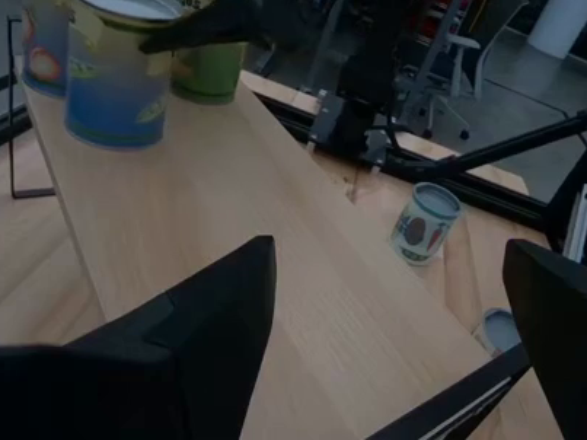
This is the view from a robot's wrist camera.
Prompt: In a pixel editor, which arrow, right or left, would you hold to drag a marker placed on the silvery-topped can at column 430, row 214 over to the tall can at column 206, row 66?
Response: left

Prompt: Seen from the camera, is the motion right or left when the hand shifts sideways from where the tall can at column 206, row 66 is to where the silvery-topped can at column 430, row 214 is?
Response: right

